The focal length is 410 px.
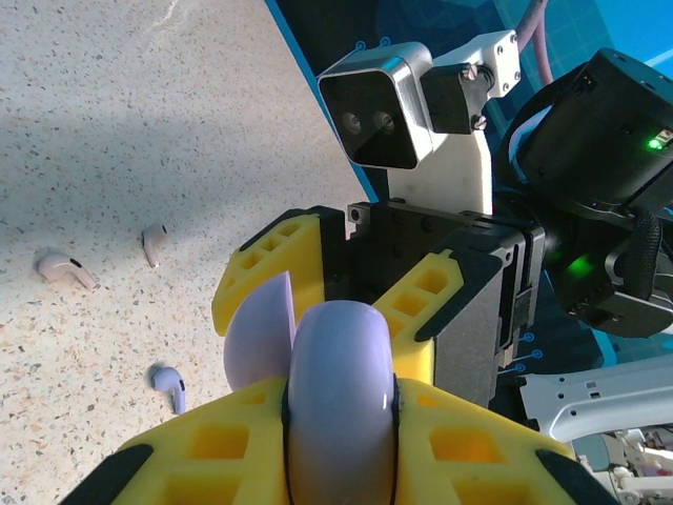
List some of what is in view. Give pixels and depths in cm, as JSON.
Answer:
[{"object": "purple earbud", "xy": [168, 386], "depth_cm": 26.2}, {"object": "pale pink earbud", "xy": [66, 270], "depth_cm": 23.8}, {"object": "lid", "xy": [258, 338], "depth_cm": 9.2}, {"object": "case", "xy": [339, 357], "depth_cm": 7.2}]

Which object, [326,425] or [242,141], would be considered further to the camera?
[242,141]

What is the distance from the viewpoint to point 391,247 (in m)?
0.185

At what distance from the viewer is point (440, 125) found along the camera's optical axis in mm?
151

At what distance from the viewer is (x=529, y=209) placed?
0.672ft

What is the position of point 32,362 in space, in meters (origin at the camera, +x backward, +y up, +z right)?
(-0.214, -0.058, -0.161)

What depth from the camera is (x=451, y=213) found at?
0.182 meters

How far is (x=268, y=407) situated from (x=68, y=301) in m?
0.221

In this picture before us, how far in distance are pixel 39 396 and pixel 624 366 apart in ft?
1.573

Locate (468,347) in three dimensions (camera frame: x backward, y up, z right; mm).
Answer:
(-121, -28, 39)

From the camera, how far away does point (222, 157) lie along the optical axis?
16.29 inches

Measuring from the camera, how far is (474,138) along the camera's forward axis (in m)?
0.156

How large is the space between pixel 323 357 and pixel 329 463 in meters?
0.017

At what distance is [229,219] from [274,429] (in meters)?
0.338

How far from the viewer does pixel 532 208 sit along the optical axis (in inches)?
8.11

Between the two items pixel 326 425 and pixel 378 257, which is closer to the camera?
pixel 326 425

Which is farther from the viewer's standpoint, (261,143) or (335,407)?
(261,143)

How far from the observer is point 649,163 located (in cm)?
17.0
